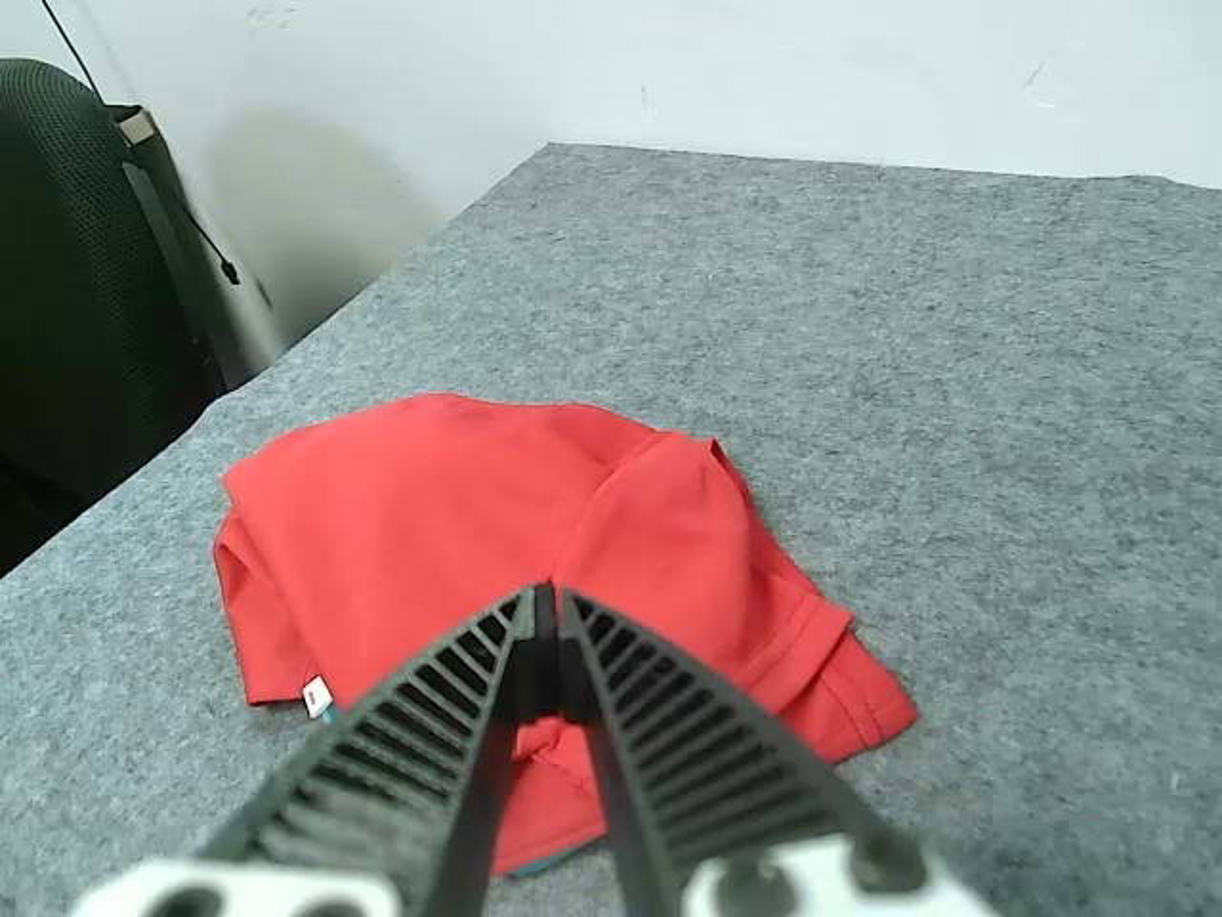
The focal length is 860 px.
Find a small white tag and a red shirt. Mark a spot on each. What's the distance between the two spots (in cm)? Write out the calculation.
Small white tag: pixel (316, 696), depth ≈ 28.7 cm
Red shirt: pixel (388, 520), depth ≈ 29.3 cm
Gap in the image plane ≈ 6.2 cm
Depth gap = 29.3 - 28.7 = 0.6 cm
Straight-line distance = sqrt(gap in the image plane^2 + depth gap^2) = sqrt(6.2^2 + 0.6^2) = 6.2 cm
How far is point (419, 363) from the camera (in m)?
0.454
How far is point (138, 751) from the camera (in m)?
0.312
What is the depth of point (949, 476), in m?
0.321
